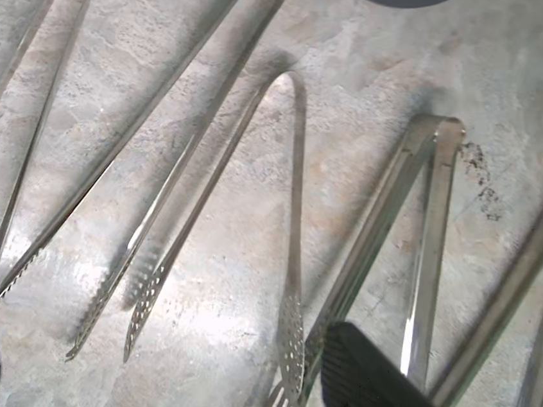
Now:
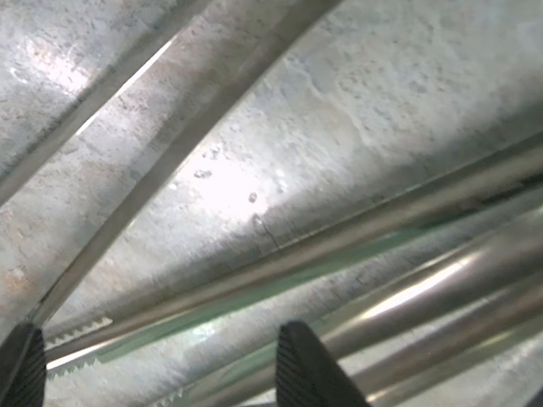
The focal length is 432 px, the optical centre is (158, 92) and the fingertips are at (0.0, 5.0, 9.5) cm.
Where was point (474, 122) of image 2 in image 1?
[181, 39]
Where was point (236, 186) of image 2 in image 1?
[91, 109]
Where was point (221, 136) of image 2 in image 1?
[74, 81]
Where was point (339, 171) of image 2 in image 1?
[136, 82]
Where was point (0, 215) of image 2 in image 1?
out of view
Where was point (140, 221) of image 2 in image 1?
[46, 150]
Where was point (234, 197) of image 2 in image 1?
[92, 116]
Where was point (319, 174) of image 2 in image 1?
[128, 87]
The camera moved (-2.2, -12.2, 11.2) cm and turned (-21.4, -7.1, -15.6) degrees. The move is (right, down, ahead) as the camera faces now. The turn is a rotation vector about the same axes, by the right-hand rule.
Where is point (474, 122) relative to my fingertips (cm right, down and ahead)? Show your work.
In image 1: (181, 39)
Lens distortion: small
Corrected for the turn = (181, 39) rotated by (21.4, 7.1, 15.6) degrees = (281, -124)
Shift in y = -124 - 122 = -246 px
Pixels from centre = -124 - 92 = -216 px
Depth = (focal length · move down - pixels from centre · move ahead) / shift = (432 · (-12.2) - (-216) · 11.2) / (-246) = (-5270.4 - (-2419.2)) / (-246) = -2851.2 / (-246) = 11.6 cm
Right of the camera = (x - centre x) · depth / focal length = (474 - 158) · 11.6 / 432 = 8.5 cm
Down from the camera = (y - centre y) · depth / focal length = (122 - 92) · 11.6 / 432 = 0.8 cm
Offset = (right, down, depth) - fingertips = (8.5, 0.8, 11.6) - (0.0, 5.0, 9.5) = (8.5, -4.2, 2.1) cm
Between the fingers? no
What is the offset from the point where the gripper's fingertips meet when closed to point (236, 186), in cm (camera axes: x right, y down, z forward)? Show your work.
In image 1: (91, 109)
Lens distortion: small
Corrected for the turn = (91, 109) rotated by (21.4, 7.1, 15.6) degrees = (163, -68)
Shift in y = -68 - 186 = -254 px
Pixels from centre = -68 - 92 = -160 px
Depth = (focal length · move down - pixels from centre · move ahead) / shift = (432 · (-12.2) - (-160) · 11.2) / (-254) = (-5270.4 - (-1792)) / (-254) = -3478.4 / (-254) = 13.7 cm
Right of the camera ≈ 2.5 cm
Down from the camera ≈ 2.8 cm
Offset = (right, down, depth) - fingertips = (2.5, 2.8, 13.7) - (0.0, 5.0, 9.5) = (2.5, -2.2, 4.2) cm
Between the fingers? no
